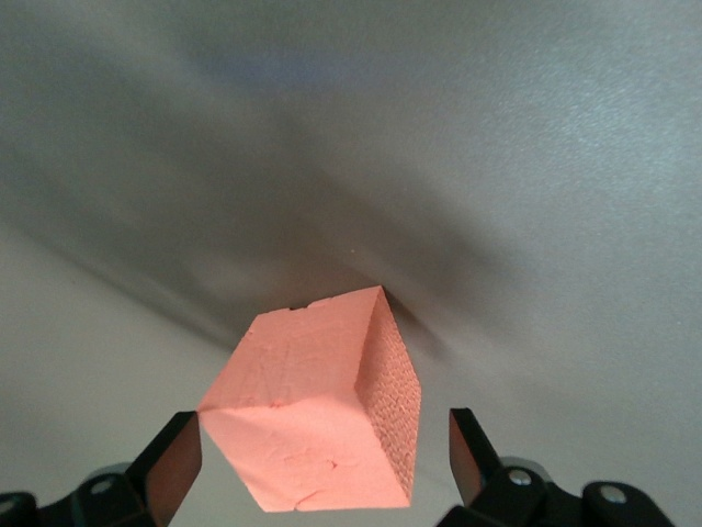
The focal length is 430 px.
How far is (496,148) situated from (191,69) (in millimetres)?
113

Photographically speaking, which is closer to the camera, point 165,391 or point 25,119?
point 25,119

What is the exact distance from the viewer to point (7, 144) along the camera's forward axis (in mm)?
185

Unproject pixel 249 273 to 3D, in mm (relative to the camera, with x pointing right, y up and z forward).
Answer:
(-47, -4, 191)

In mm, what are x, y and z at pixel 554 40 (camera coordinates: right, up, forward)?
(60, 68, 126)

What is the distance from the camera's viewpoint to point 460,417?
14.1 cm

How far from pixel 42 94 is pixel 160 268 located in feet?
0.28

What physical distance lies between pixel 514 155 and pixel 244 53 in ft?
0.33

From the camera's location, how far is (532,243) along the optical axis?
157 millimetres

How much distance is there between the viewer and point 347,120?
0.493 ft

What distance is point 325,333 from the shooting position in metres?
0.16

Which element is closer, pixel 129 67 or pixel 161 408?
pixel 129 67

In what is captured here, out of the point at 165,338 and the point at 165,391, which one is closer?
the point at 165,338

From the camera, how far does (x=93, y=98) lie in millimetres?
166

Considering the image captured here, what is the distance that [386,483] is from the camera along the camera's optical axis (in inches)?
5.58

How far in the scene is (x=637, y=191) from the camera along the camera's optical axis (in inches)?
5.56

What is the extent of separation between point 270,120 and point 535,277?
4.59 inches

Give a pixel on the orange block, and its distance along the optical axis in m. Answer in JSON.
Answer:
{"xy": [318, 423], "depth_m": 0.134}
